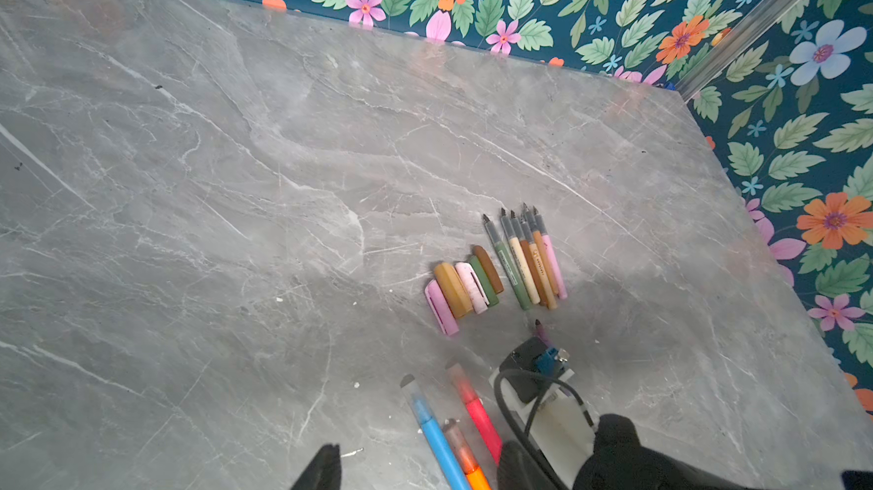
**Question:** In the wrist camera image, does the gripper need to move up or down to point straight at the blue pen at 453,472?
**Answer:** Down.

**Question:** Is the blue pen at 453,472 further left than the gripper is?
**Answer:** No.

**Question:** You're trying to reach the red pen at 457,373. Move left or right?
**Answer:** Right.

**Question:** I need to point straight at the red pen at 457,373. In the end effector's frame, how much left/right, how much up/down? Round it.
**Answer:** 4 cm to the right, 15 cm down.

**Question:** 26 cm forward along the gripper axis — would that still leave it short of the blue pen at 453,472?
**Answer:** No.

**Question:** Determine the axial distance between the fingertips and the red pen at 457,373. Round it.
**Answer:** Approx. 20 cm.

